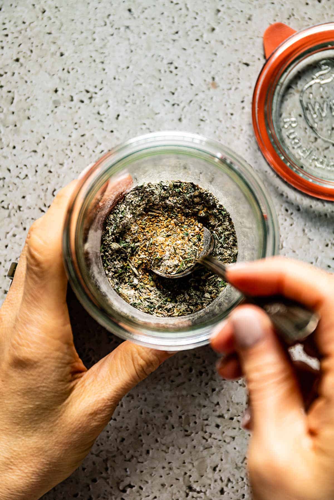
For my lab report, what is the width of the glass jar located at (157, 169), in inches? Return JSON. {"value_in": 4.4}
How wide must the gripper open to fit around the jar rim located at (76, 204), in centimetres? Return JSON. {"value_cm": 11.1}
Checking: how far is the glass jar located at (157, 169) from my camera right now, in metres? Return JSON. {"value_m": 0.331}
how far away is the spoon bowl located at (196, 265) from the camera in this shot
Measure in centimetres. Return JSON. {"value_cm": 31.9}
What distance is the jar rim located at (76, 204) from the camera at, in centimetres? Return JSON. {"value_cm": 31.1}
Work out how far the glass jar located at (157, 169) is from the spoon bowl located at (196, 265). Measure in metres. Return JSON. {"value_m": 0.057}
